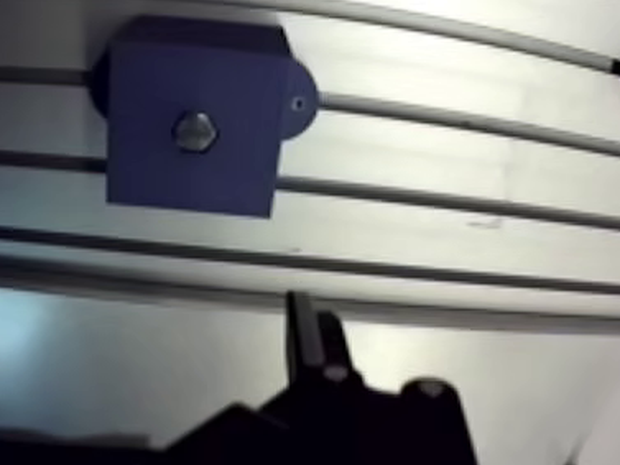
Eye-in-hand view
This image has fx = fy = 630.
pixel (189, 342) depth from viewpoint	38.4 cm.
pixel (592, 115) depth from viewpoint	34.6 cm.
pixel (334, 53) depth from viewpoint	31.8 cm.
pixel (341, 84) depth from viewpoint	32.6 cm.
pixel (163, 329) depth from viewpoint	37.8 cm.
